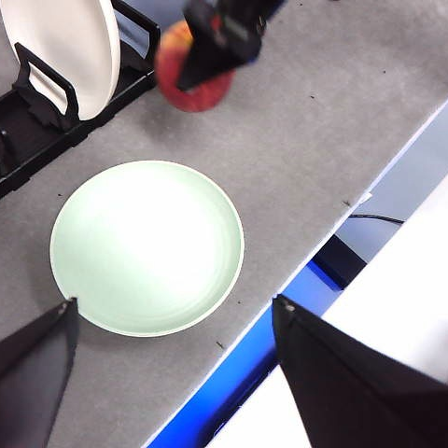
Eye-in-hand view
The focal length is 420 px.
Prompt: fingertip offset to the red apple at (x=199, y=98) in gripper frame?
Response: right: 2.5 cm; up: 3.9 cm; forward: 36.8 cm

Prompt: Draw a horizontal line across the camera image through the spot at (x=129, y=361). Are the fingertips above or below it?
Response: above

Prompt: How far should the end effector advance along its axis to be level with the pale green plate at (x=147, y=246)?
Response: 30.5 cm

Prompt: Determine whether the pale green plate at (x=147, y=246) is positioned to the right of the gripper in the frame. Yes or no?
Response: no

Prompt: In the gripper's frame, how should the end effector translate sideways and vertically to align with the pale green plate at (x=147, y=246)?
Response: left: 3.0 cm; down: 11.1 cm

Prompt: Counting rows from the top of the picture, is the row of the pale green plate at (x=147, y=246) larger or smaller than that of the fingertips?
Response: smaller

